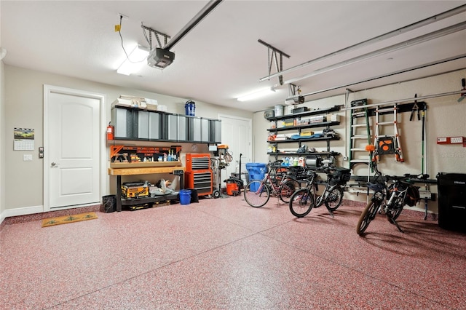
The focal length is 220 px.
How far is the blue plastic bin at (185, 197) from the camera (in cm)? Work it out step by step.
Opposite edges: (184, 189), (184, 204)
Real size: about 38.0 cm
Size in the image = 204 - 189 = 15 px
Depth = focal length * real size / size in the image = 220 * 38.0 / 15 = 557.3 cm
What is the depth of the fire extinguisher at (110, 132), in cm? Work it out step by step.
Opposite edges: (110, 121), (110, 140)
Real size: about 39.6 cm
Size in the image = 140 - 121 = 19 px
Depth = focal length * real size / size in the image = 220 * 39.6 / 19 = 458.5 cm
